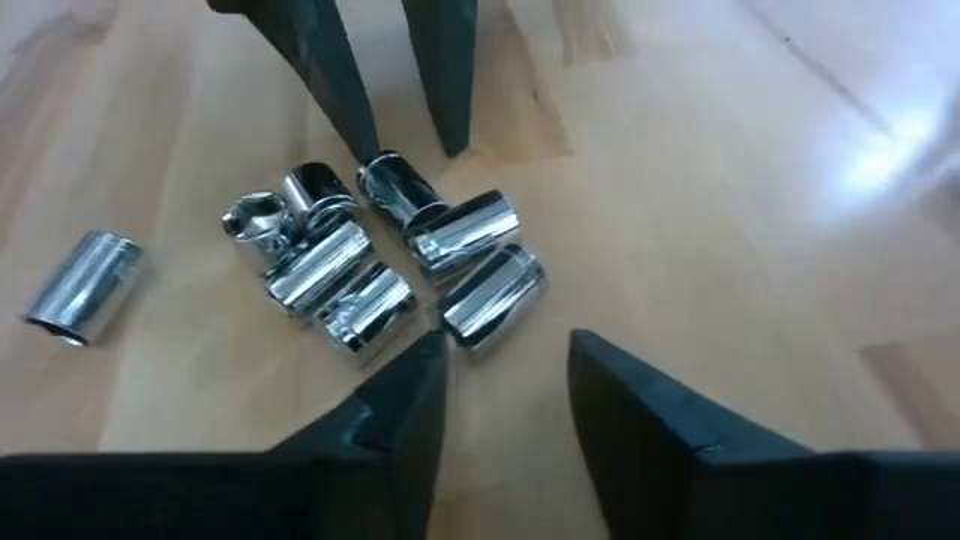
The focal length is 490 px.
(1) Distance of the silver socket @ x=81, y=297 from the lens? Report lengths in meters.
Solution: 0.12 m.
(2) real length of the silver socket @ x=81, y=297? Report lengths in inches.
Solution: 1 in.
